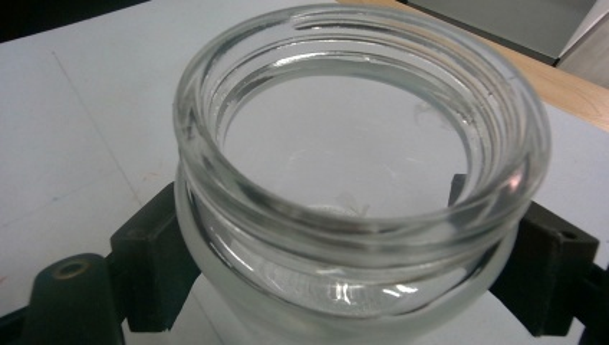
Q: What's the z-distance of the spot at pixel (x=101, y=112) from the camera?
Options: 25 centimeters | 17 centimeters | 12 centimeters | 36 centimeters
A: 25 centimeters
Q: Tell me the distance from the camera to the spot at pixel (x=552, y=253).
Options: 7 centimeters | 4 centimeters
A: 7 centimeters
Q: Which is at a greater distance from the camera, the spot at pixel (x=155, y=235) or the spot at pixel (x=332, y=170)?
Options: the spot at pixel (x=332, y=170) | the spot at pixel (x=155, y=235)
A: the spot at pixel (x=332, y=170)
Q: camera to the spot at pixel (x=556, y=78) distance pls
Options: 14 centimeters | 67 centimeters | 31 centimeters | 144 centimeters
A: 31 centimeters
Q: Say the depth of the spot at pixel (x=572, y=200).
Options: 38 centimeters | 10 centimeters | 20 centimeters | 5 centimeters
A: 20 centimeters
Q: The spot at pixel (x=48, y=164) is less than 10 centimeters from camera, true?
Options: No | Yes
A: No
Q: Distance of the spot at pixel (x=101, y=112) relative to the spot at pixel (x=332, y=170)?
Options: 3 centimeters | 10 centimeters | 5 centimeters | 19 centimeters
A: 19 centimeters
